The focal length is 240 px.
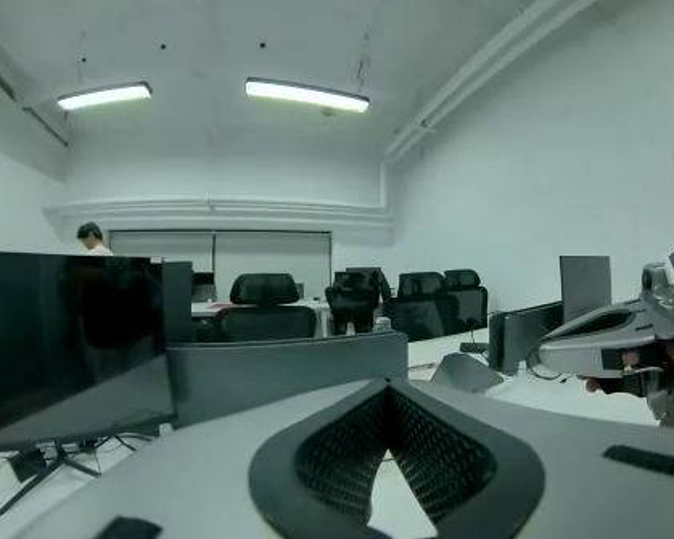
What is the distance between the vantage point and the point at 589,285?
705 mm

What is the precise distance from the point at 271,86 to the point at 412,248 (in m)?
2.604

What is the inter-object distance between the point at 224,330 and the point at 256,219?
2.544 metres

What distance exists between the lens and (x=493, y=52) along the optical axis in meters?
1.174

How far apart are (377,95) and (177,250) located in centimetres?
354.1

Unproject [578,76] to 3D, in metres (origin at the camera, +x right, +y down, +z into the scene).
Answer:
(1.629, -1.375, 0.877)

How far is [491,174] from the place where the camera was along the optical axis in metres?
1.854

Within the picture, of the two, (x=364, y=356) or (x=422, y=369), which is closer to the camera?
(x=364, y=356)

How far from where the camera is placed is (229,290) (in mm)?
3596

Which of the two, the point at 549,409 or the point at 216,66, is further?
the point at 216,66

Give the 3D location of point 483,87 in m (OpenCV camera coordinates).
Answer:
(1.410, -1.856, 1.782)

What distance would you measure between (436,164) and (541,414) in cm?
313.7

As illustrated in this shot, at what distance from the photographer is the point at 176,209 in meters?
3.103

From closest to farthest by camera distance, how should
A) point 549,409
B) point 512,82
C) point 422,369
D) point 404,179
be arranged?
point 549,409 < point 422,369 < point 512,82 < point 404,179

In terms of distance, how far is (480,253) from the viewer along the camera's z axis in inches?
81.59

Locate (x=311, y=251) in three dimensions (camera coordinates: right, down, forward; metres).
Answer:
(-0.408, -0.275, 3.829)

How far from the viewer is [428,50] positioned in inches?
71.36

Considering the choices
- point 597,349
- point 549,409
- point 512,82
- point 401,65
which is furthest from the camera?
point 401,65

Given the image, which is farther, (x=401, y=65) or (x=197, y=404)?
(x=401, y=65)

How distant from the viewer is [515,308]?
1.683m

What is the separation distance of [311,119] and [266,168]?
3.040 feet

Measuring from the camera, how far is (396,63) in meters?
2.057

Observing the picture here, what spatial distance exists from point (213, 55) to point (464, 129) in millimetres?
2840
